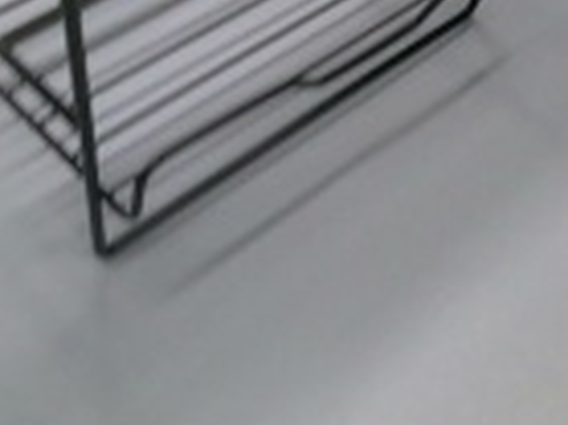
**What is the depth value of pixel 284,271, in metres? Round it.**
0.29

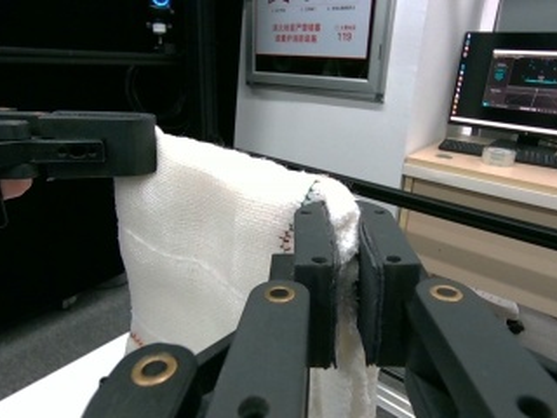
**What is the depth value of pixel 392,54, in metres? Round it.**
1.21

